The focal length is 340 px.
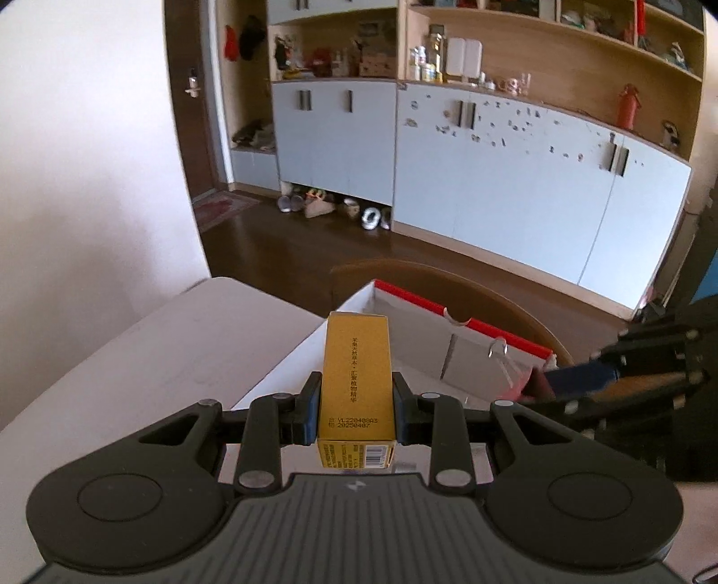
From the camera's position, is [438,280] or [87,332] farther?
[87,332]

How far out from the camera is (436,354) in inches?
13.59

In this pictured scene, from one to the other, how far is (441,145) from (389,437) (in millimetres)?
1729

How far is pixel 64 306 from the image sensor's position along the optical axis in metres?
0.766

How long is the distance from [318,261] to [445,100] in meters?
1.102

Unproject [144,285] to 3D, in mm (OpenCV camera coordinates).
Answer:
(-741, -54, 1027)

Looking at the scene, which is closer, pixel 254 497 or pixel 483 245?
pixel 254 497

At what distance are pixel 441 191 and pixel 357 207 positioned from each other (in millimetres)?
610

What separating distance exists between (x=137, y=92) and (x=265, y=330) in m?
0.911

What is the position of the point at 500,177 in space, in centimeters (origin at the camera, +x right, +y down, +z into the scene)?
(72.4, -61.2, 147.4)

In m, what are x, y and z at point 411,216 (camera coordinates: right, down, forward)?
(0.337, -0.496, 1.911)

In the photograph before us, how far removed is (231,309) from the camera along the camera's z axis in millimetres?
466

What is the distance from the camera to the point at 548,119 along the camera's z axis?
1173 mm

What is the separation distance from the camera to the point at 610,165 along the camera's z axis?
3.625 ft

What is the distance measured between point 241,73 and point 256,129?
52.1 cm

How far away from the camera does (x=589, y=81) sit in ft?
3.670

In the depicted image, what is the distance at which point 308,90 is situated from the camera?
1.774m

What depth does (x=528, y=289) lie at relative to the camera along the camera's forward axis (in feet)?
5.324

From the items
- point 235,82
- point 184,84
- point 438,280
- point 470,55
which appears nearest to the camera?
point 438,280

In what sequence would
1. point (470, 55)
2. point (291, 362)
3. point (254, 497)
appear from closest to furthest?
point (254, 497)
point (291, 362)
point (470, 55)

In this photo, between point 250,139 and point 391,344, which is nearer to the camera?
point 391,344

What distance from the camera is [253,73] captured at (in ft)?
7.231

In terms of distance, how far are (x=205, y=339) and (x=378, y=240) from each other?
167.5cm
